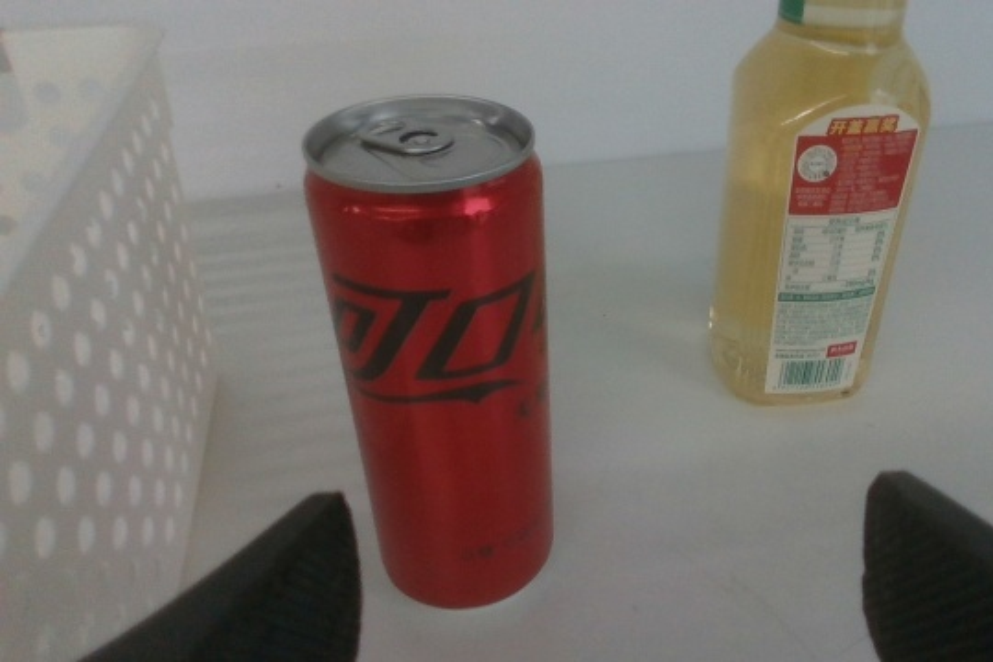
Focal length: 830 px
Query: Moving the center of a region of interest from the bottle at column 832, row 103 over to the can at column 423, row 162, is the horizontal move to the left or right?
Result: left
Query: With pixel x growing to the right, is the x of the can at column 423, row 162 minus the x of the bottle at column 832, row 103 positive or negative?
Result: negative
